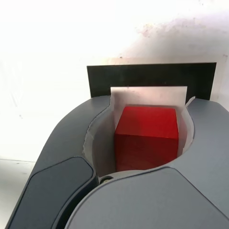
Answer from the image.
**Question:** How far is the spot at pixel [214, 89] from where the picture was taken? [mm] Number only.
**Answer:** 144

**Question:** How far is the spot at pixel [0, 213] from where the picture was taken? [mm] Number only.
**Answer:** 288

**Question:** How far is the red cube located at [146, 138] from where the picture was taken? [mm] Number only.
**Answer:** 123

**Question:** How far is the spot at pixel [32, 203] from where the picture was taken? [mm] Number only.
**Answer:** 63

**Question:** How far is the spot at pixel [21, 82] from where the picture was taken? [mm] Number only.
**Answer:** 168

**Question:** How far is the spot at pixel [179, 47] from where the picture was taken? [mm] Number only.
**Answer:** 133

